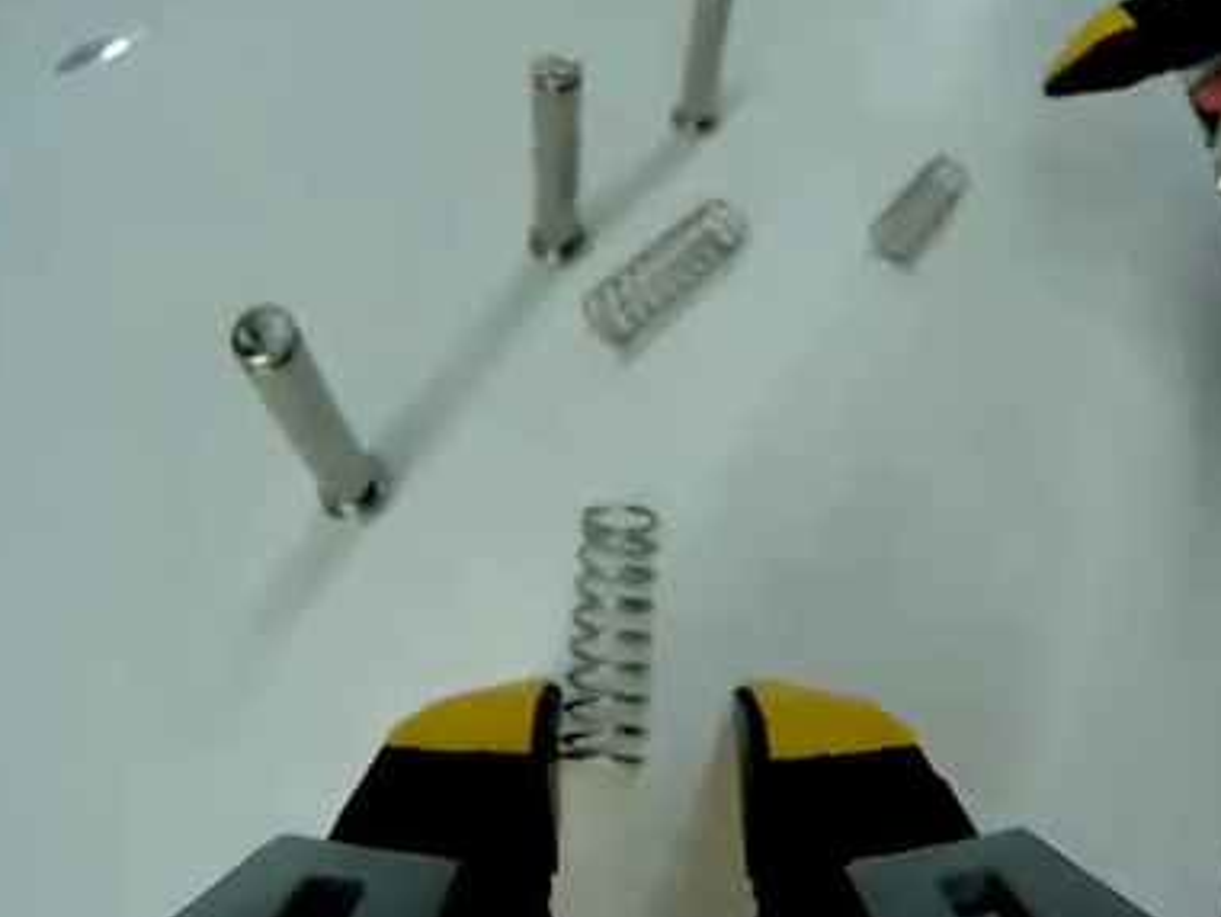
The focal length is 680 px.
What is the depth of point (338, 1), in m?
0.286
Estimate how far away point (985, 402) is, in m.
0.170
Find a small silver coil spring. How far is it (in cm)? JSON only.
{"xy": [607, 697], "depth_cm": 12.2}
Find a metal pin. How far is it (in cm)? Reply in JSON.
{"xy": [350, 479], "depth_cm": 12.9}
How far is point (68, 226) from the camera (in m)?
0.185
